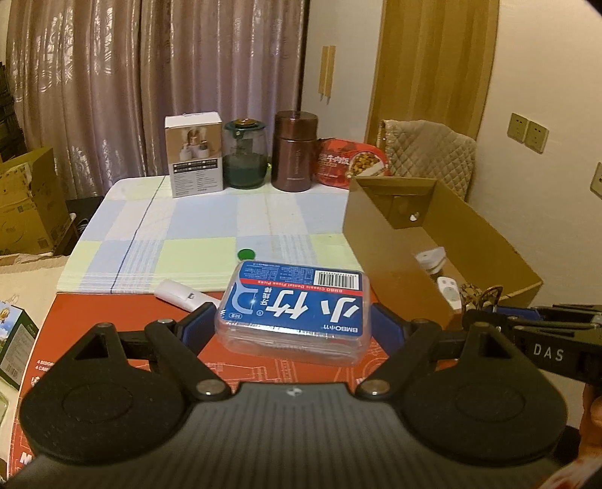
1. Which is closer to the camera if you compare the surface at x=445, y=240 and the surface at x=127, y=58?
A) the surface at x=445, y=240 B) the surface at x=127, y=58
A)
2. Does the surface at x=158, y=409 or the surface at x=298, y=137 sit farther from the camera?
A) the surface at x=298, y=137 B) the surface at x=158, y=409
A)
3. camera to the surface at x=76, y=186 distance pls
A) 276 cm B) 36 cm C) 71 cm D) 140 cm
D)
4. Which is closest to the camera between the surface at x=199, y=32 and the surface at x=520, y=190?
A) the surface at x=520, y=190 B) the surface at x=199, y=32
A)
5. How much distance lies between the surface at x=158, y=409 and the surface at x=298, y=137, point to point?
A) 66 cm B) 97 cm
A)
